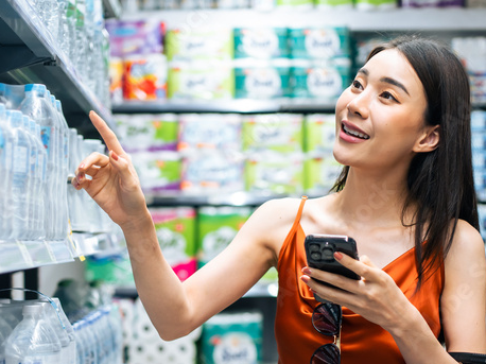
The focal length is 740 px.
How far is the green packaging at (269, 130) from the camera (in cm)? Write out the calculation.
Edges: (242, 132), (302, 132)
Real size ≈ 35.7 cm
Size in pixels = 302 - 242 = 60 px
Depth = focal length × real size / size in pixels = 740 × 35.7 / 60 = 440.3 cm
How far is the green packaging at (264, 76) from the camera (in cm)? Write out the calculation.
Edges: (234, 78), (288, 78)
Real size ≈ 32.3 cm
Size in pixels = 288 - 234 = 54 px
Depth = focal length × real size / size in pixels = 740 × 32.3 / 54 = 442.6 cm
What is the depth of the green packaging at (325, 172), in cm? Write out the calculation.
Edges: (322, 156), (322, 194)
Real size ≈ 22.7 cm
Size in pixels = 194 - 156 = 38 px
Depth = focal length × real size / size in pixels = 740 × 22.7 / 38 = 442.1 cm
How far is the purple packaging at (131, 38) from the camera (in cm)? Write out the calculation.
Edges: (109, 37), (163, 37)
Real size ≈ 32.4 cm
Size in pixels = 163 - 109 = 54 px
Depth = focal length × real size / size in pixels = 740 × 32.4 / 54 = 444.0 cm
